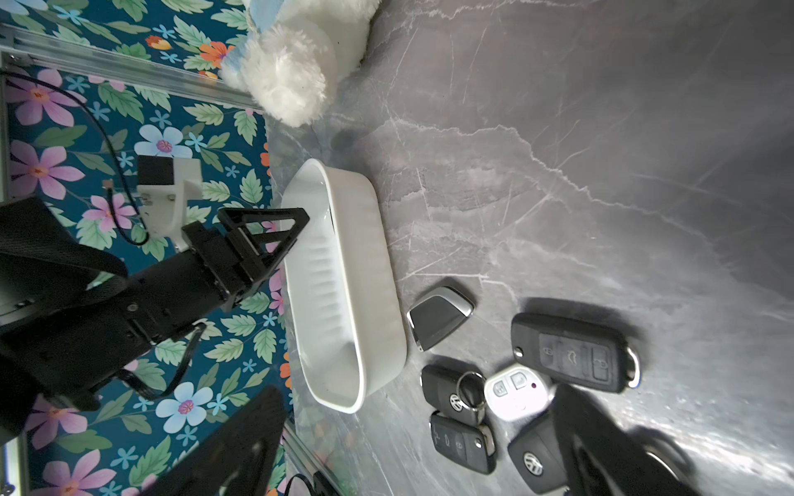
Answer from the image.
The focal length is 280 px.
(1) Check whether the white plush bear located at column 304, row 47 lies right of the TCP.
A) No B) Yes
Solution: A)
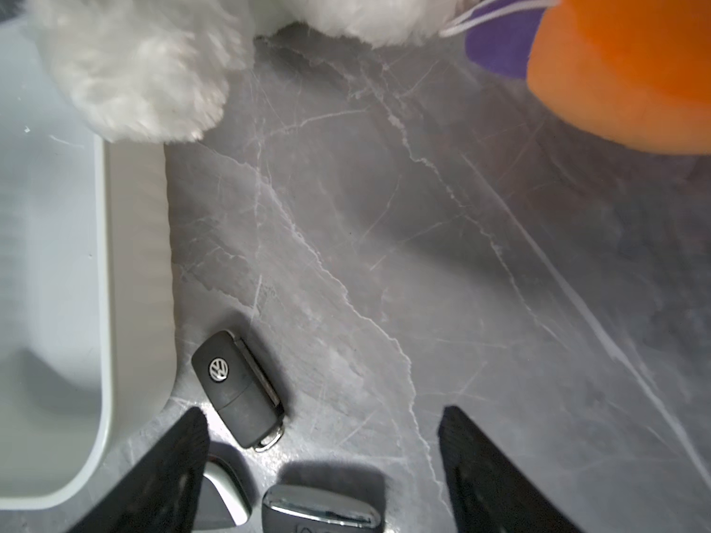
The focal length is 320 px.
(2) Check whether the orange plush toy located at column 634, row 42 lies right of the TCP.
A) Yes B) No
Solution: A)
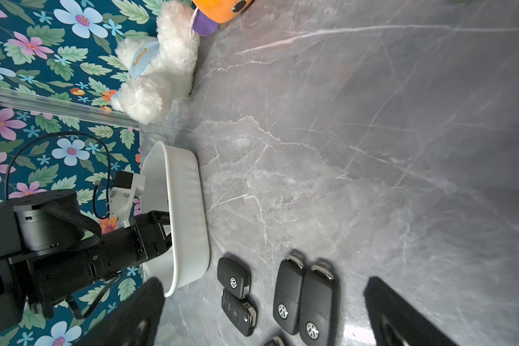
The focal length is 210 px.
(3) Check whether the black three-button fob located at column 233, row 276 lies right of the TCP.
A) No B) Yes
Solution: A)
